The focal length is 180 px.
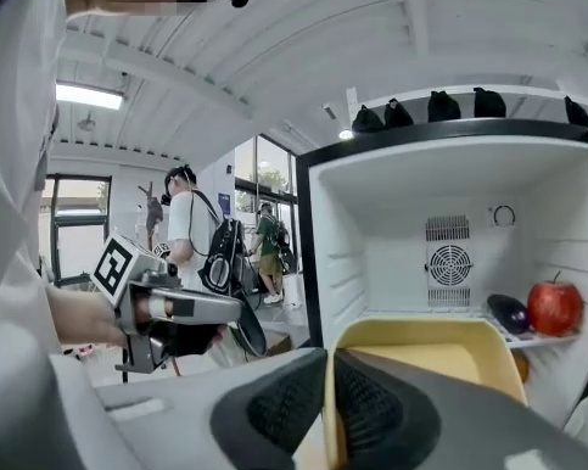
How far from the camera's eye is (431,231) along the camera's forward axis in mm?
304

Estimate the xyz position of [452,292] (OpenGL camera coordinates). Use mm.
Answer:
(310, -109, -267)

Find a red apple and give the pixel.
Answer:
(554, 307)

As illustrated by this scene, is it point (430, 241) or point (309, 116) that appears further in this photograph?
point (309, 116)

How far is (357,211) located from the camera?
1.149 ft

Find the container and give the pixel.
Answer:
(427,357)

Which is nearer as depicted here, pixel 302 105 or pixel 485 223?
pixel 485 223

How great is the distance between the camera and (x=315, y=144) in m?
5.873

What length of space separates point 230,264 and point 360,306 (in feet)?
2.694

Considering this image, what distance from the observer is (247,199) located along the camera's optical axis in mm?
4905

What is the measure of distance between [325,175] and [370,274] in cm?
24.7

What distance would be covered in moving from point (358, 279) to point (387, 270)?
0.083 meters

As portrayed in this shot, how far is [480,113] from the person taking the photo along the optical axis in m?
0.496

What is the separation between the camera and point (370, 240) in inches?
14.74

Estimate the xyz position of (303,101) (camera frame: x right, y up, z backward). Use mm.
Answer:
(52, 1442, -1811)

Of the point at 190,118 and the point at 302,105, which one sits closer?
the point at 302,105

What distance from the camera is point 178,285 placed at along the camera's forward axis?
9.23 inches

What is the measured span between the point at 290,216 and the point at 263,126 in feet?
12.395

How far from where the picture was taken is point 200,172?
3.454 metres
